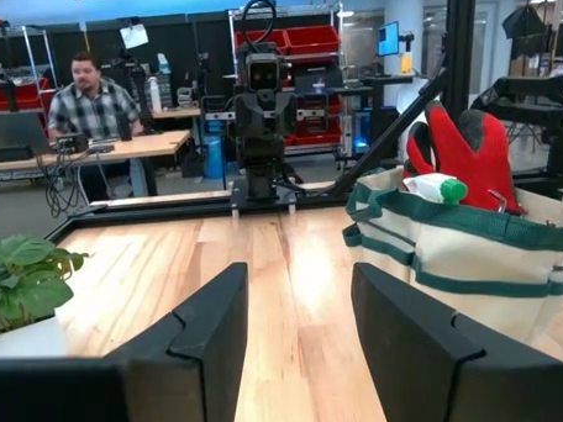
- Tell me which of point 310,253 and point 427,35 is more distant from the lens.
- point 427,35
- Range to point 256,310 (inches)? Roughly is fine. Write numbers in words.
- eighteen inches
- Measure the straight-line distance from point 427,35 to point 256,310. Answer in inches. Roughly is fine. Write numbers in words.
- one hundred eighty-three inches
